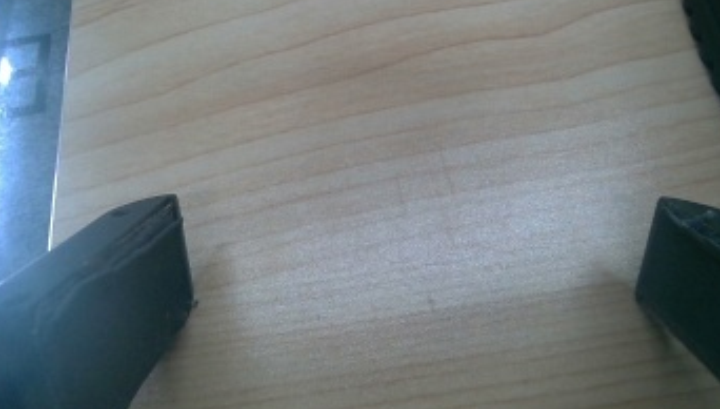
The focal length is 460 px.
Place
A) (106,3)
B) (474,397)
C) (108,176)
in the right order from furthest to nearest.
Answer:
(106,3) > (108,176) > (474,397)

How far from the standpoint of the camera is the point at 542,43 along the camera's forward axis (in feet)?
0.405

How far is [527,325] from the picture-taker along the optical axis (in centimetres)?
9.3

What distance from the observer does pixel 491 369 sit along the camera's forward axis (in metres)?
0.090

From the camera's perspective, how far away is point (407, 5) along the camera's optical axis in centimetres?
13.0

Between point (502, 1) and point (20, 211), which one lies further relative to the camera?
point (502, 1)

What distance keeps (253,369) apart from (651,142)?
4.23 inches

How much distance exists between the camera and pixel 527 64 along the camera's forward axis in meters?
0.121

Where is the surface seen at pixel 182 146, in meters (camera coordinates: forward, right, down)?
(0.113, -0.043, -0.014)

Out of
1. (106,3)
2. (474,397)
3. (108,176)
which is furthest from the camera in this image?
(106,3)

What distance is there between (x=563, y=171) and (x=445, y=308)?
4.5cm

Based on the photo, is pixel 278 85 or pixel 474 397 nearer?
pixel 474 397

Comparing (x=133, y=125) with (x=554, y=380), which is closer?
(x=554, y=380)

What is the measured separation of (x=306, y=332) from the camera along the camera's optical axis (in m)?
0.094

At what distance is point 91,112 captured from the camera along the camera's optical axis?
0.118 metres

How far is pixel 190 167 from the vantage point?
0.363 feet

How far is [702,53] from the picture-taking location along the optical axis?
120 millimetres

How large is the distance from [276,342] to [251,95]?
62mm

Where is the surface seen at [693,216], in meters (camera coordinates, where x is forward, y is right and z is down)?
(0.072, 0.055, 0.002)

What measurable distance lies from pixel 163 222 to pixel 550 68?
0.333 ft

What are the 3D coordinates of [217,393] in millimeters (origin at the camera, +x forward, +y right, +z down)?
(90, -28, 37)

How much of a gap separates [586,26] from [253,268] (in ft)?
0.363

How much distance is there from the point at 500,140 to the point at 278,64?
6.0 centimetres
